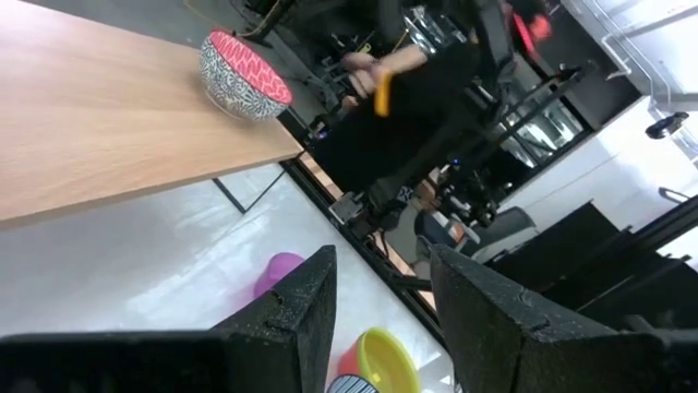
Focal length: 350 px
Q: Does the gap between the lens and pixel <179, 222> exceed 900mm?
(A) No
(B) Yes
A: (A)
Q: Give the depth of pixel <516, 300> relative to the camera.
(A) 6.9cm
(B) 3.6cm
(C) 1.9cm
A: (A)
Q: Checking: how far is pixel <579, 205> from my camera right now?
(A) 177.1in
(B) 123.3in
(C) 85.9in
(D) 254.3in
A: (A)
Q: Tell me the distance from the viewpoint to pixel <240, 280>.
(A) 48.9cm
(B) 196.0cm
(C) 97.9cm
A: (A)
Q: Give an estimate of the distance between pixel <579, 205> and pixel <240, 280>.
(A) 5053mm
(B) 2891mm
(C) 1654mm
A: (A)
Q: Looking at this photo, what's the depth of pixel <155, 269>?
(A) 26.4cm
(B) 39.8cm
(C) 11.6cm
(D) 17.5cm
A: (B)
